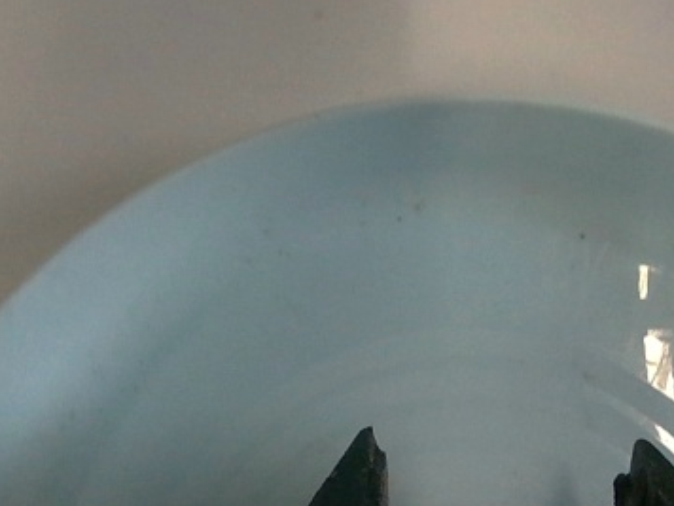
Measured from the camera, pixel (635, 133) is 4.9 inches away.
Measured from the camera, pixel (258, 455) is 5.1 inches away.
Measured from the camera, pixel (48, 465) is 5.2 inches away.
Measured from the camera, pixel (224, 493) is 5.1 inches away.
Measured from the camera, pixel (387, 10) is 6.4 inches away.
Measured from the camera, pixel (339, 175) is 5.4 inches away.
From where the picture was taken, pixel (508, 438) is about 4.9 inches away.
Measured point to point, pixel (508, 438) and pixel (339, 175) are 2.2 inches apart.
